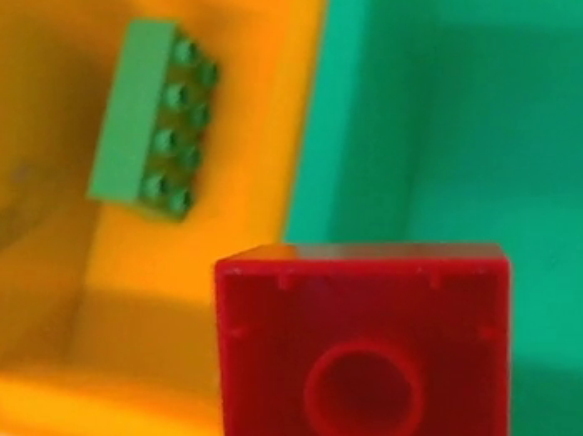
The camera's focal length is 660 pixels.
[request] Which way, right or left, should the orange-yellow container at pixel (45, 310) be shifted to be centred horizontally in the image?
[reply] Right.
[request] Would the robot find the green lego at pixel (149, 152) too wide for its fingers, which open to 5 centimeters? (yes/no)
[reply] No.
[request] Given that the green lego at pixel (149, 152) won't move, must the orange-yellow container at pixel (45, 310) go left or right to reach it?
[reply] Right.
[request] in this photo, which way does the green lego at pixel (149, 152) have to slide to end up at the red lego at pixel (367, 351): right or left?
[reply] Right.
